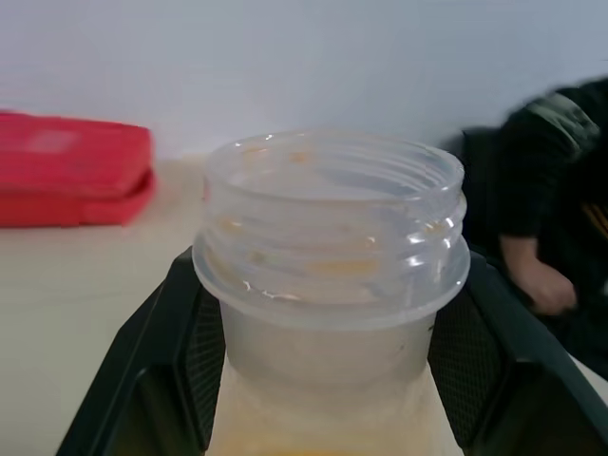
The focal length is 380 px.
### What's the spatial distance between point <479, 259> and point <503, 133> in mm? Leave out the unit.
815

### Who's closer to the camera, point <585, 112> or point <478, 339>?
point <478, 339>

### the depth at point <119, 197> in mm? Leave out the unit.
409

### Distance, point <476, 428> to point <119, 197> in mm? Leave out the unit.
421

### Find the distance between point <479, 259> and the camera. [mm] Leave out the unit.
70

